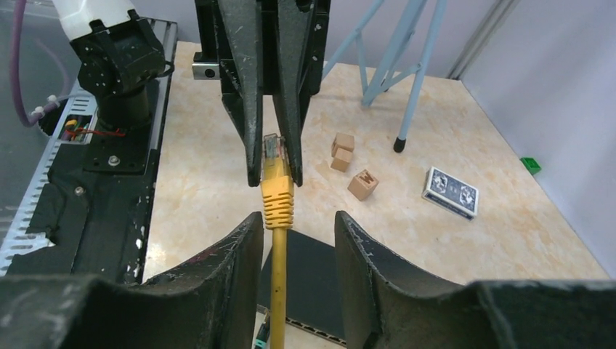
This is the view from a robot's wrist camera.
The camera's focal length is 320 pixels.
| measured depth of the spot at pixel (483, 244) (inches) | 19.3 |
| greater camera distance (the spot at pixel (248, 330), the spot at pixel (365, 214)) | spot at pixel (365, 214) |
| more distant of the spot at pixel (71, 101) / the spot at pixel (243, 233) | spot at pixel (71, 101) |
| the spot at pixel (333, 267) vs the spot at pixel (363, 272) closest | spot at pixel (363, 272) |
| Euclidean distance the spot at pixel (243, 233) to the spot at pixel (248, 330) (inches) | 1.3 |
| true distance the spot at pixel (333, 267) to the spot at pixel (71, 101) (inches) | 17.5 |
